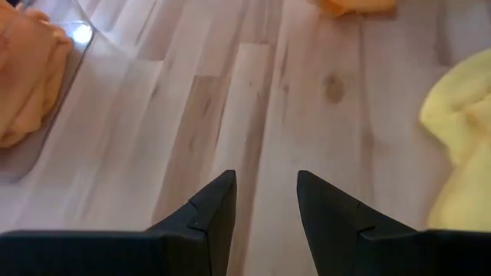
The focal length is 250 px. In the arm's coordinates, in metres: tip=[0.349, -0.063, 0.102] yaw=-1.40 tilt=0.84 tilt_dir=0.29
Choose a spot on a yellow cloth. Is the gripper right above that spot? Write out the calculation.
Yellow cloth: pixel (456, 111)
Spot straight below the gripper: (276, 224)
Offset right in the image ≈ 0.153 m
Offset up in the image ≈ 0.082 m
Image right, in the arm's axes = (cos(yaw), sin(yaw)) = (cos(-1.40), sin(-1.40)) = (0.170, -0.985)
Image up, in the arm's axes = (-sin(yaw), cos(yaw)) = (0.985, 0.170)
Move = offset right * image right + offset up * image up = 0.153 * (0.170, -0.985) + 0.082 * (0.985, 0.170) = (0.107, -0.137) m
Target = tip + move = (0.349, -0.063) + (0.107, -0.137) = (0.456, -0.200) m
Length of the move = sqrt(0.107^2 + (-0.137)^2) = 0.174 m
Lined up (within 0.02 m)? 0.174 >= 0.02, so no
